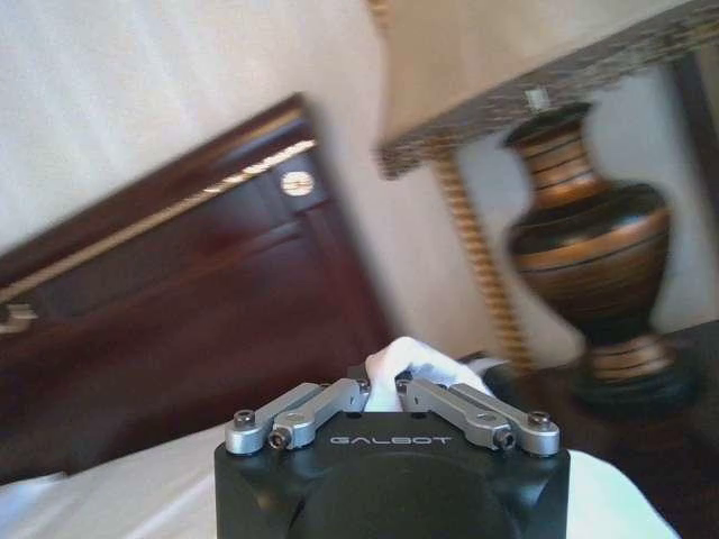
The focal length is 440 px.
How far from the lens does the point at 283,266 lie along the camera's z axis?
984mm

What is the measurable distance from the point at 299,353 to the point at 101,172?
2.204 feet

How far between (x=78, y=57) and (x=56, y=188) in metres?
0.326

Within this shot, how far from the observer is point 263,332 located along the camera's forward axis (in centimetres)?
102.2

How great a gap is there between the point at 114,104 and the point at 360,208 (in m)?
0.650

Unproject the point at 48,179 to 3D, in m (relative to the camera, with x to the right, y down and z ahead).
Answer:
(-0.790, -0.243, 1.128)

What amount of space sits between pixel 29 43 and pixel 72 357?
77.9 centimetres

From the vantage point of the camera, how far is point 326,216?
3.137ft

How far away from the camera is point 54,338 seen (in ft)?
3.598

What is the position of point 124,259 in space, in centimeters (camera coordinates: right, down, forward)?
(-54.1, -3.1, 103.0)

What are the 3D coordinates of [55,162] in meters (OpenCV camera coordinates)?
(-0.765, -0.284, 1.117)

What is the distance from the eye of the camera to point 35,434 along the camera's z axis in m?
1.174

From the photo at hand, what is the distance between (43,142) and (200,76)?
1.545 feet

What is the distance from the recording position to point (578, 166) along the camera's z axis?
582 mm

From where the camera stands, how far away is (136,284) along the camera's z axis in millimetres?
1036

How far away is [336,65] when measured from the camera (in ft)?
3.097

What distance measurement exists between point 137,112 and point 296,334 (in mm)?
651

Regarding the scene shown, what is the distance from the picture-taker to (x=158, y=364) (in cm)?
107.1
